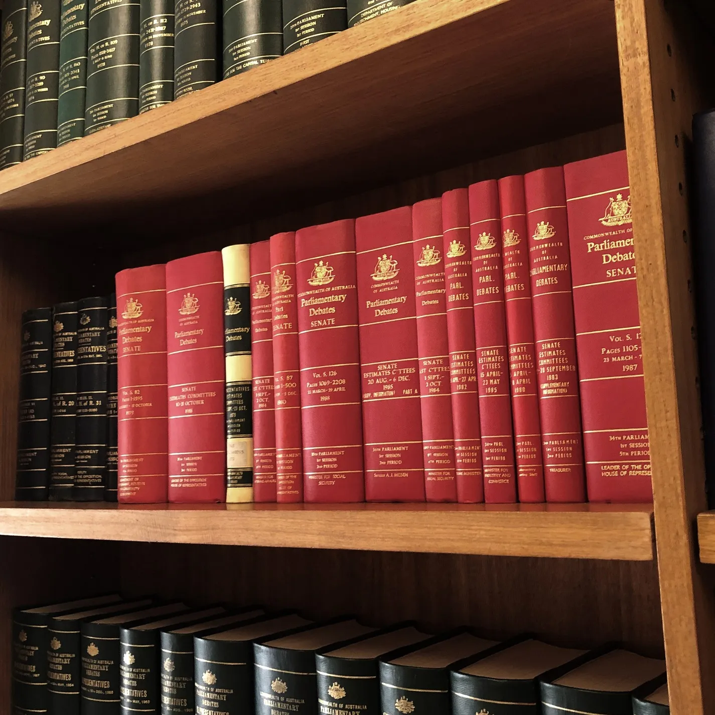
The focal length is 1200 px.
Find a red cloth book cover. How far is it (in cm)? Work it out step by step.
Location: (609, 331)
Edge pixels: (598, 157), (620, 501)
Apparent size = sqrt((620 - 598)**2 + (501 - 157)**2) = 345 px
Physical size ~ 27.6 cm
Depth = focal length * physical size / apparent size = 1200 * 27.6 / 345 = 96.0 cm
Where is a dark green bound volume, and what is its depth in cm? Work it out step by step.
Location: (91, 400)
Edge pixels: (89, 501), (94, 297)
Apparent size = sqrt((94 - 89)**2 + (501 - 297)**2) = 204 px
Physical size ~ 22.2 cm
Depth = focal length * physical size / apparent size = 1200 * 22.2 / 204 = 130.6 cm
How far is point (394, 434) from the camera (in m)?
1.059
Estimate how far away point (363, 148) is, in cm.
119.1
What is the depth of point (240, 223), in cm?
142.6
